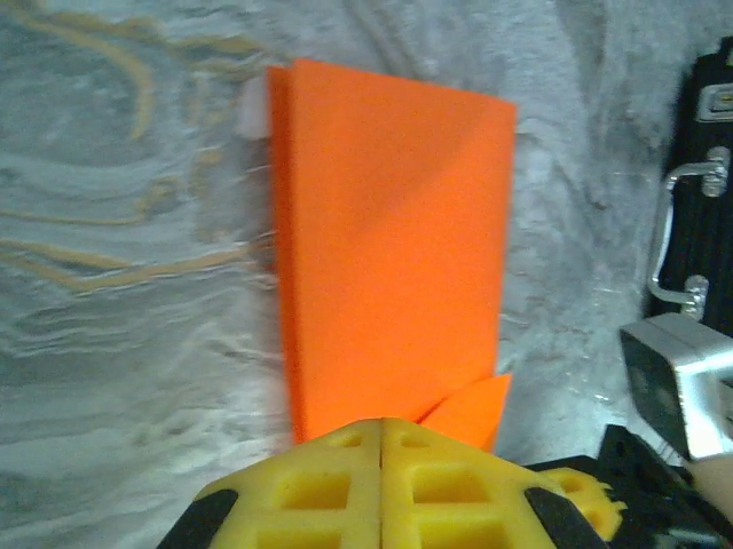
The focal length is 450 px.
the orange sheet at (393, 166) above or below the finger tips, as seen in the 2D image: above
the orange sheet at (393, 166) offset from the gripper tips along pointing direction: 5.8 centimeters
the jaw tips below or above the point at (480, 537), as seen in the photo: above
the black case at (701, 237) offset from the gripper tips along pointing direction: 24.5 centimeters
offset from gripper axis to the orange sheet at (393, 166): right by 0.4 centimeters, then up by 4.5 centimeters
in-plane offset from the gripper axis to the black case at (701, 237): right by 24.1 centimeters, then down by 4.5 centimeters
